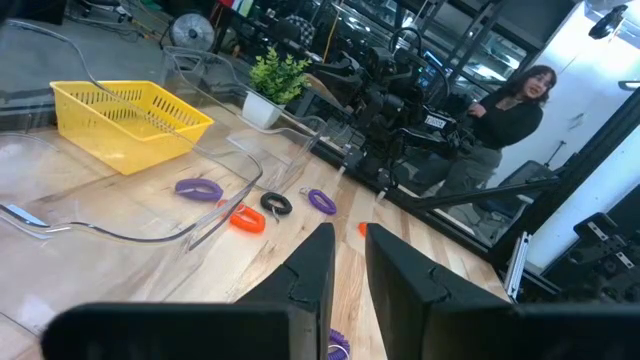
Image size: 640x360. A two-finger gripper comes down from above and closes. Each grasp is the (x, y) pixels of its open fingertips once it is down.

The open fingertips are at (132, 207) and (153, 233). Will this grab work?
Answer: No

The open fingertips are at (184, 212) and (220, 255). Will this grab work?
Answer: Yes

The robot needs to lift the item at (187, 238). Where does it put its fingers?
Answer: [[182, 222], [209, 248]]

